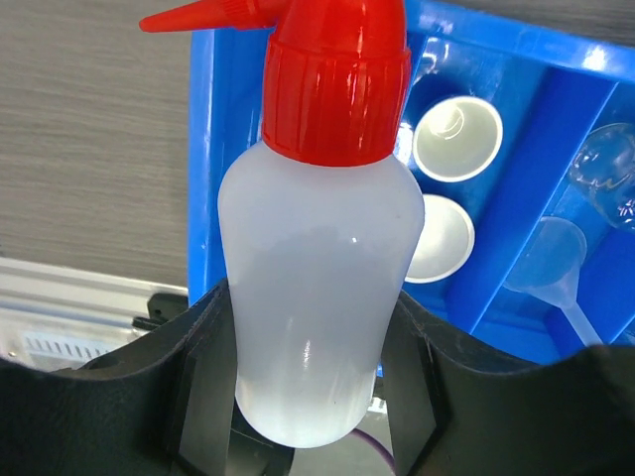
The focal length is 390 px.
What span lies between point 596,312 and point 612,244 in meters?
0.046

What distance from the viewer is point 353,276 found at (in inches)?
3.67

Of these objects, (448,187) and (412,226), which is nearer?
(412,226)

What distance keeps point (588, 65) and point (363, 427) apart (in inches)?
15.15

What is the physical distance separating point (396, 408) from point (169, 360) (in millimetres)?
67

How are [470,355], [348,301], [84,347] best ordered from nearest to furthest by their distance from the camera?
[470,355], [348,301], [84,347]

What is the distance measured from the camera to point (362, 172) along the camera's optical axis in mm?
88

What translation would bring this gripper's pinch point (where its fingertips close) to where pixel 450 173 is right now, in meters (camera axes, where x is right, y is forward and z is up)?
(0.076, 0.063, 0.055)

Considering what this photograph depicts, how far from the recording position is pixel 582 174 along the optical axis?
218 mm

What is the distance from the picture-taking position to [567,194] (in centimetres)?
25.0

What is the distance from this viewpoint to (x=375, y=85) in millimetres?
77

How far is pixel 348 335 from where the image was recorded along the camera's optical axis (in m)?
0.108

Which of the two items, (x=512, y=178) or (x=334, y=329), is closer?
(x=334, y=329)

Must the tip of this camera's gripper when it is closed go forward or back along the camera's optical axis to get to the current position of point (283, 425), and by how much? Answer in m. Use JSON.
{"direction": "back", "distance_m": 0.018}

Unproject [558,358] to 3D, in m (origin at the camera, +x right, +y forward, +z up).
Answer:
(0.172, 0.277, -0.085)

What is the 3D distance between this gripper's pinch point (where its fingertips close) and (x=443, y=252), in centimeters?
13.9

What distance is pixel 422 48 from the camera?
199 mm

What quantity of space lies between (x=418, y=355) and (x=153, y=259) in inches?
11.40

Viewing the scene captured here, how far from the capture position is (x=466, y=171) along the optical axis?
211 millimetres

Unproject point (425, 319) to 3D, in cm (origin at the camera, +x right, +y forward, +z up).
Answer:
(2.8, 10.1, -2.1)

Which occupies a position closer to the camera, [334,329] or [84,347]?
[334,329]

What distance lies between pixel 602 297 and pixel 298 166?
0.829 ft

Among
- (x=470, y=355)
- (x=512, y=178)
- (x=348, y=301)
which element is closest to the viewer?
(x=470, y=355)

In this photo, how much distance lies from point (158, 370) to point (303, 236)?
0.039 metres

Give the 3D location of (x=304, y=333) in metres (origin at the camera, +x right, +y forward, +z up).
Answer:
(-0.004, 0.106, -0.025)

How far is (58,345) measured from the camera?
15.80 inches

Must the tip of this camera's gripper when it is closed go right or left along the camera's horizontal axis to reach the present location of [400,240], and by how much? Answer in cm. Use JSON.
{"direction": "right", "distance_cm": 2.3}
